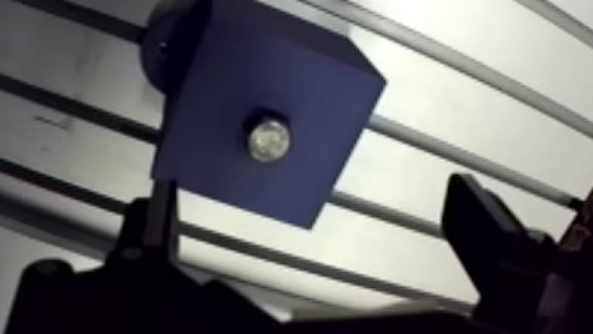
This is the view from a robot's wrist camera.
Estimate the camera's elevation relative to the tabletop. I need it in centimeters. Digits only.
27.6
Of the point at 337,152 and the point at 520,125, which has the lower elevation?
point at 520,125
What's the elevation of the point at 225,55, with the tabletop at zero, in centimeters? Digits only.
7.1
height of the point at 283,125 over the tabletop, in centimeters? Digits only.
7.7
